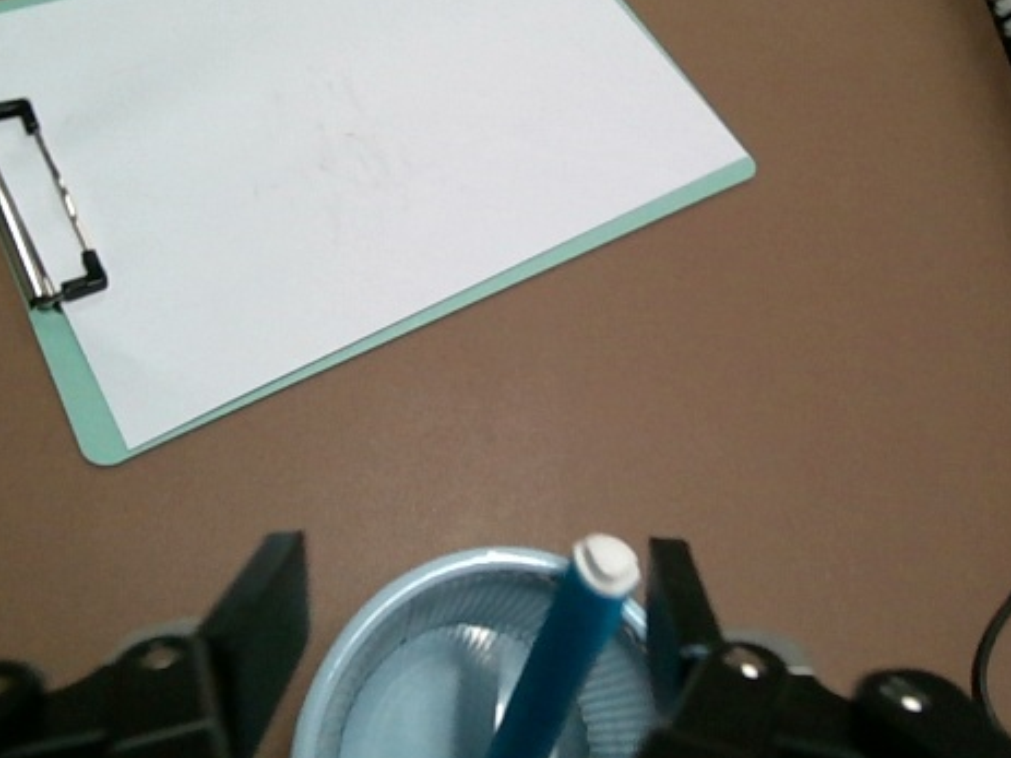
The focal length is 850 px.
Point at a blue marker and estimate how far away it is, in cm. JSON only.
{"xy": [603, 573], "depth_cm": 15.6}
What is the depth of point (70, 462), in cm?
28.0
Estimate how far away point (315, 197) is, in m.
0.349
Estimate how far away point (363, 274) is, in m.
0.336
